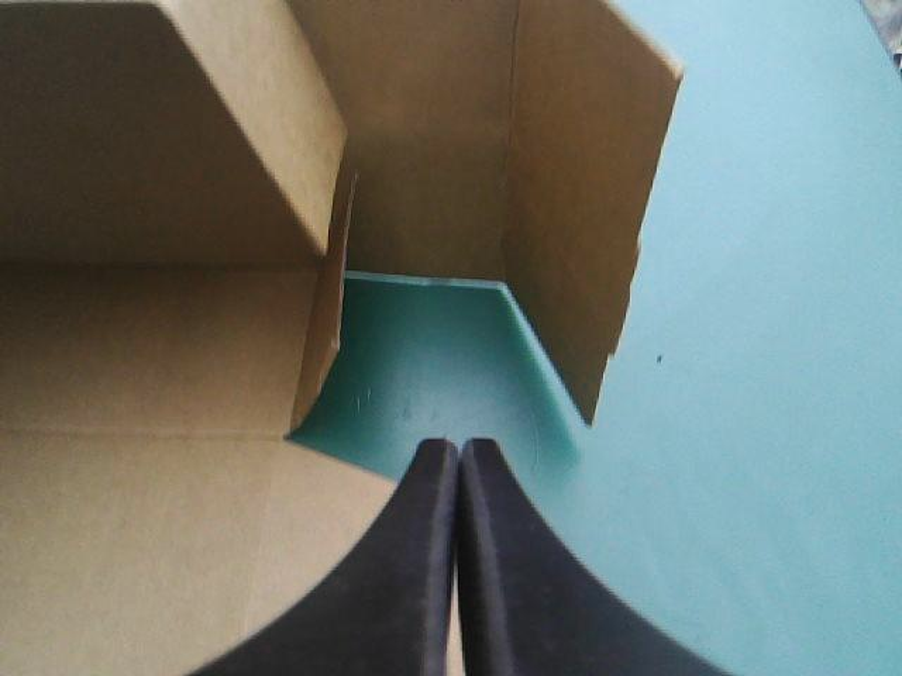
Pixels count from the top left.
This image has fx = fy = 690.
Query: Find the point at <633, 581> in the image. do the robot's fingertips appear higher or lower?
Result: In the image, the robot's fingertips appear higher than the point at <633, 581>.
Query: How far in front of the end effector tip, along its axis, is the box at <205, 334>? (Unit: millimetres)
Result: 240 mm from the fingertips.
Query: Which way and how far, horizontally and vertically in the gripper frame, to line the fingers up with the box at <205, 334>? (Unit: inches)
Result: The gripper should go 5.2 in to the left and 2.9 in down.
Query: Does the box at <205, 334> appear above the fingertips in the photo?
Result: Yes.
